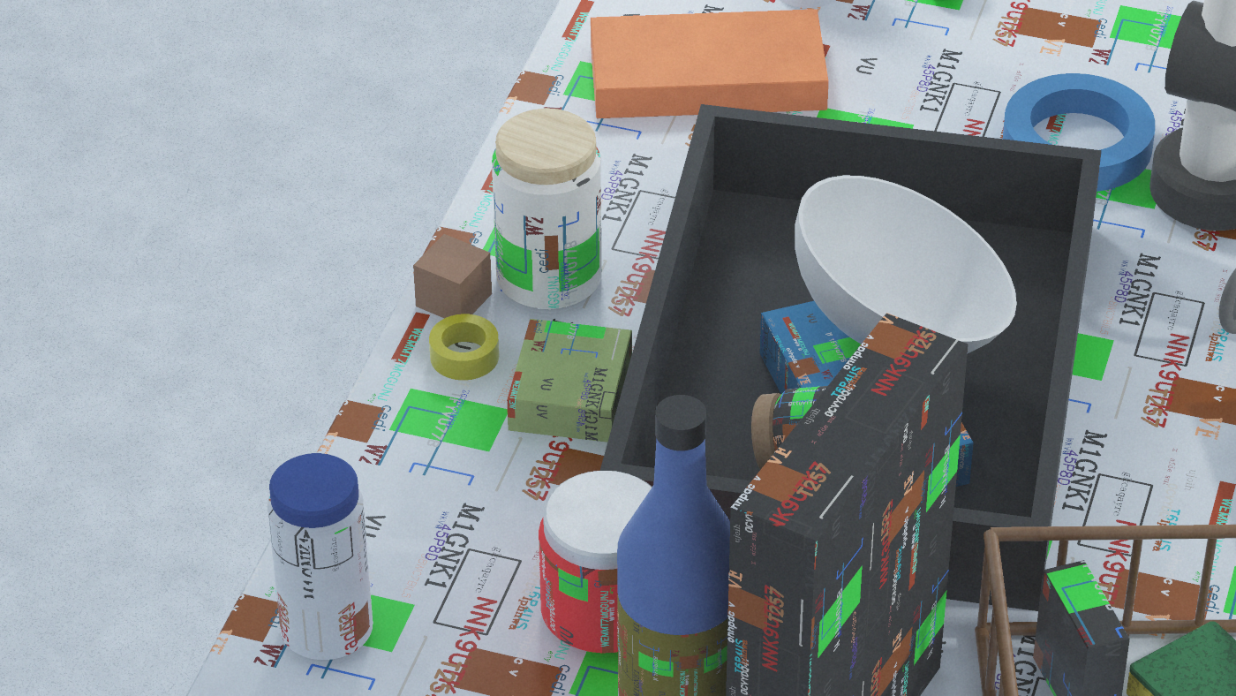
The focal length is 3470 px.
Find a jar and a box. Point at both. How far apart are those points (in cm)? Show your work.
Jar: at (547, 208), depth ≈ 247.7 cm
Box: at (708, 63), depth ≈ 271.6 cm
Offset across the image ≈ 17.3 cm
Depth offset = 271.6 - 247.7 = 23.9 cm
Total distance = sqrt(offset across the image^2 + depth offset^2) = sqrt(17.3^2 + 23.9^2) = 29.5 cm
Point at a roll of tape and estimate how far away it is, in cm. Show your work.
Position in the image: (463, 361)
Opposite edges: (429, 347), (498, 347)
Size in pixels = 498 - 429 = 69 px
Real size ≈ 4.9 cm
Depth = focal length * real size / size in pixels = 3470 * 4.9 / 69 = 246.4 cm
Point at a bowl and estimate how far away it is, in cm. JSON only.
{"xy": [899, 262], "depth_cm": 249.9}
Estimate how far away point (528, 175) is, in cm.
246.2
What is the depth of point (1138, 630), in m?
2.304
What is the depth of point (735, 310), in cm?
254.4
